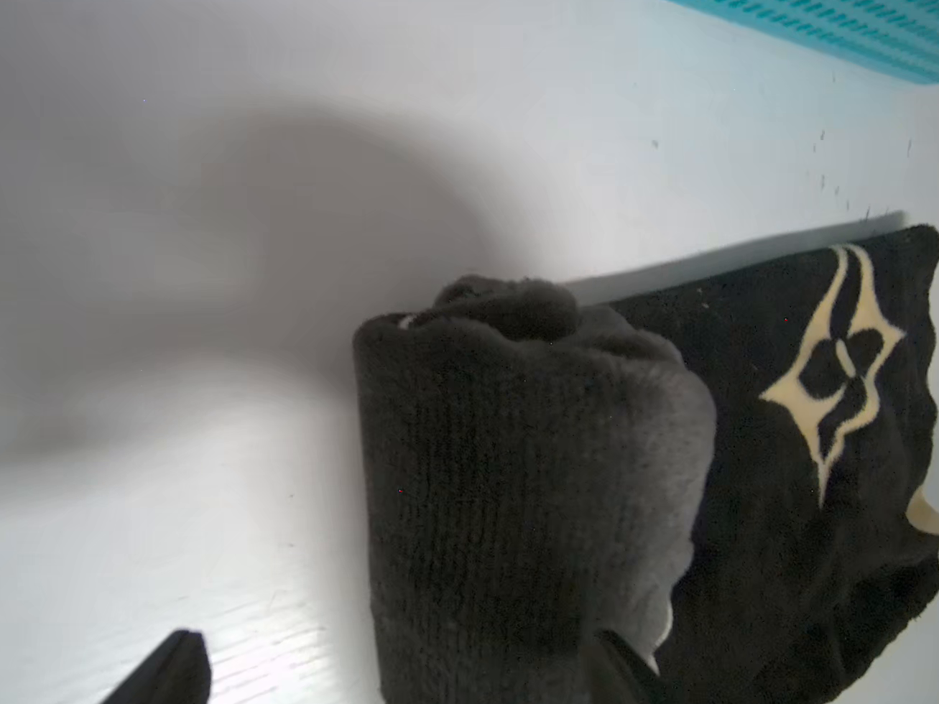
distance camera to the cloth at column 803, row 335: 25.7 centimeters
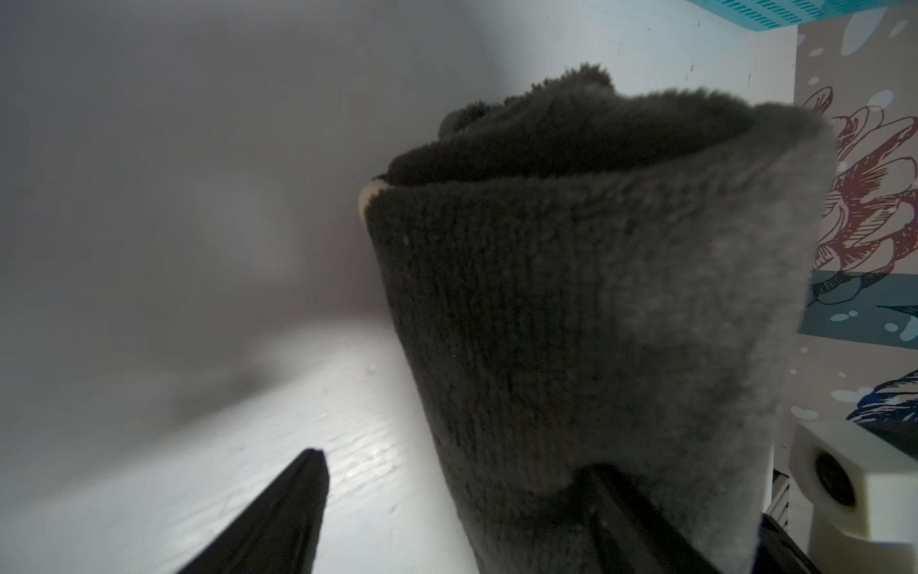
distance camera to the teal basket at column 760, row 20: 27.1 centimeters
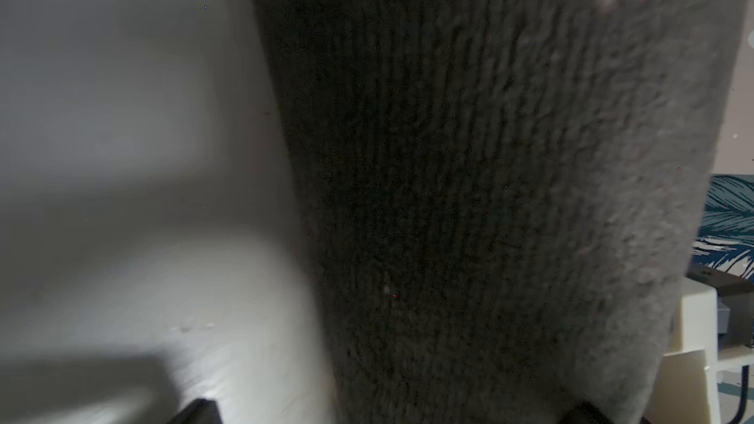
distance camera to the cloth at column 501, row 92: 5.9 centimeters
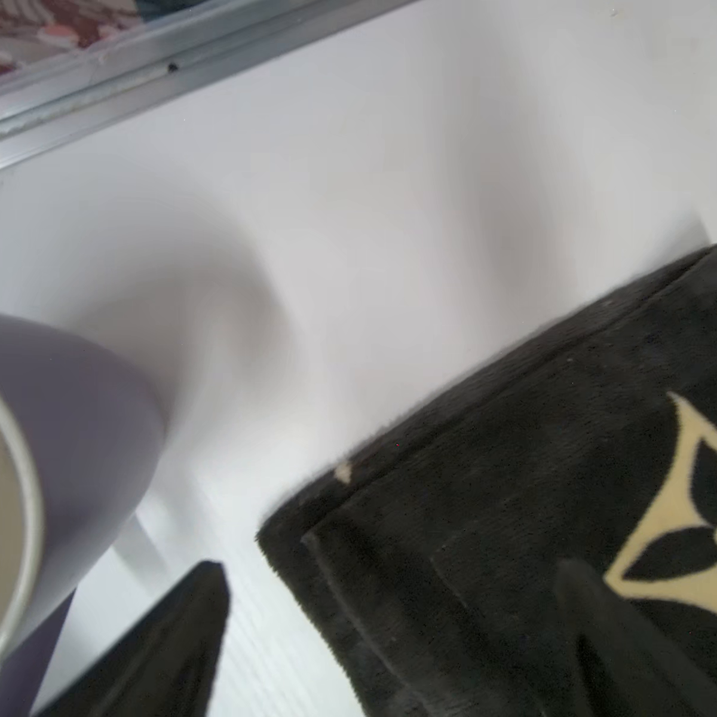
distance camera to the cloth at column 625, row 452: 21.3 centimeters
